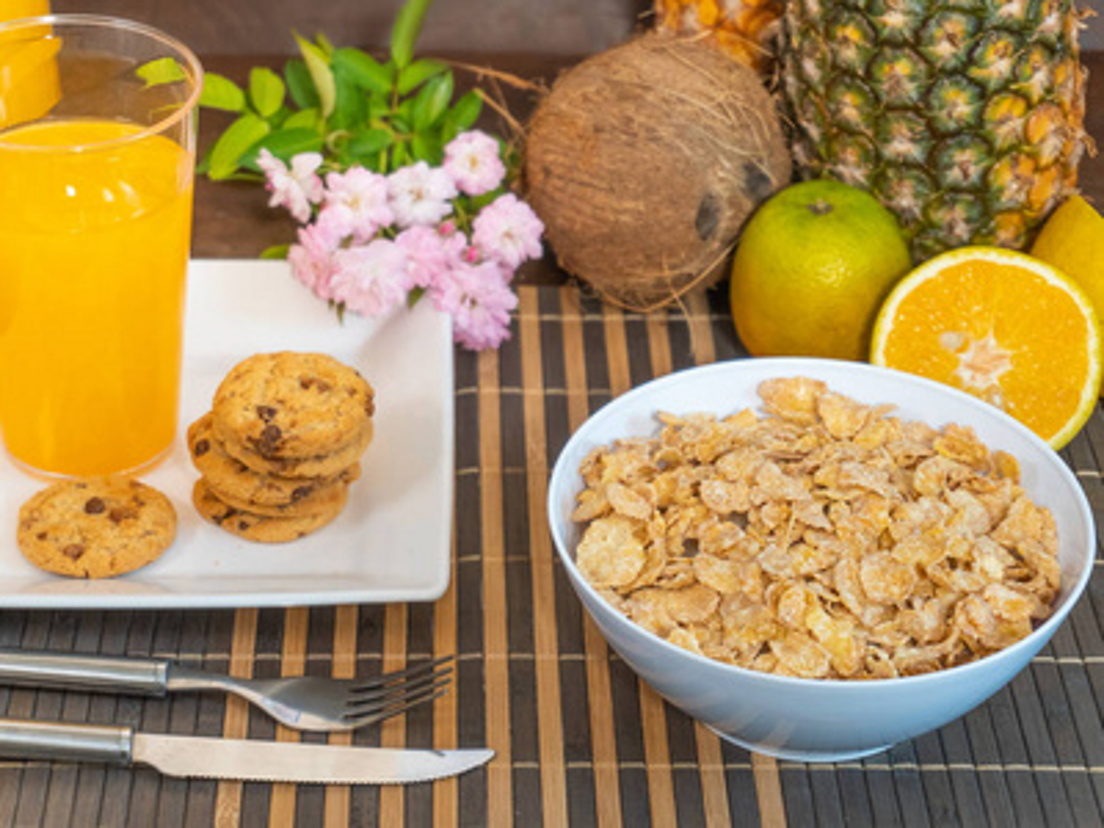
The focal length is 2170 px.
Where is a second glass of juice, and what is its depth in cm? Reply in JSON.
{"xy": [73, 230], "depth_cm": 66.3}
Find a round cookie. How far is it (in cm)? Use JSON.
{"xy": [263, 481], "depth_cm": 68.3}
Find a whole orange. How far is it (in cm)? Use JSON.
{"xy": [815, 271], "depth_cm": 76.9}
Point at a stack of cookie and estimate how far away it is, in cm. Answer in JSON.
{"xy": [280, 445], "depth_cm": 66.6}
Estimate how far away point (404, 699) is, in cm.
66.1
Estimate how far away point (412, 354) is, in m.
0.75
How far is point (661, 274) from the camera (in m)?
0.81
